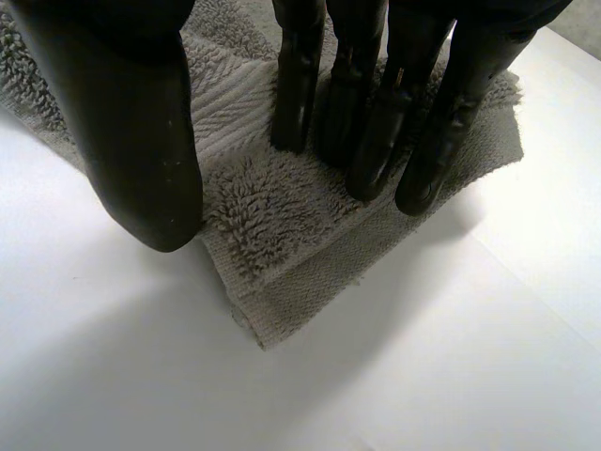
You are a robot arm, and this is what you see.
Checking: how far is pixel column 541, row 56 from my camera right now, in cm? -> 43.6 centimeters
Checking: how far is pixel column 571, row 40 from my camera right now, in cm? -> 53.0 centimeters
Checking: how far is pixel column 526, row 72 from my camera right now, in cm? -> 38.3 centimeters
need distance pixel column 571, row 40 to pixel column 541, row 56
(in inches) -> 6.2 inches
